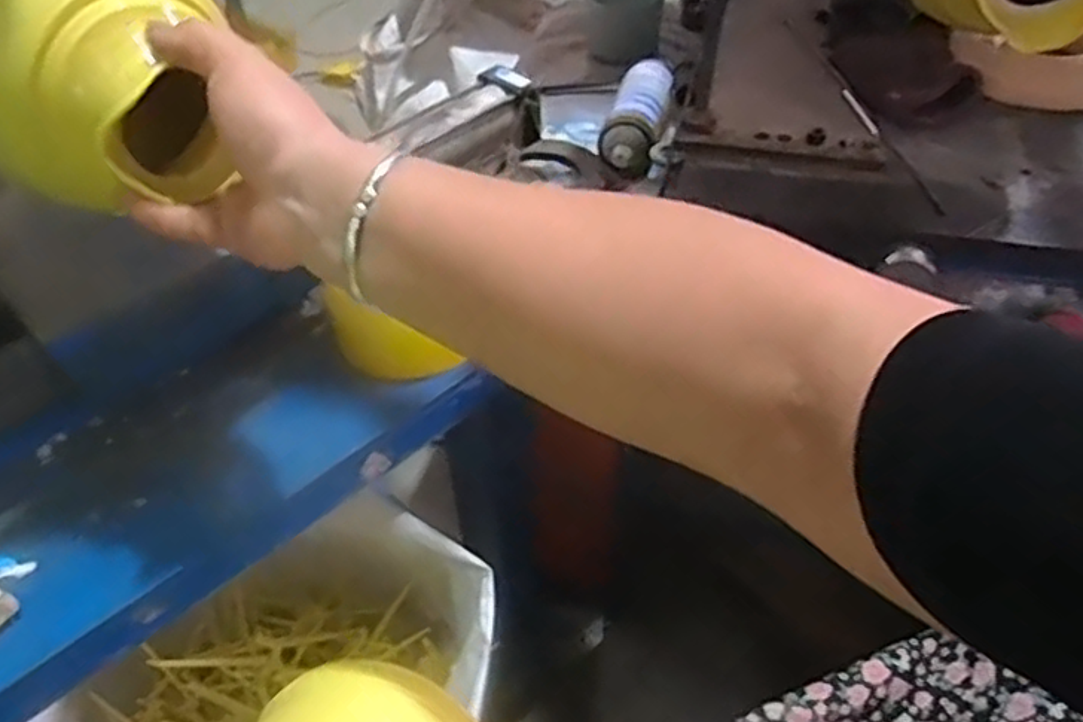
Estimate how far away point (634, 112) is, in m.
0.95
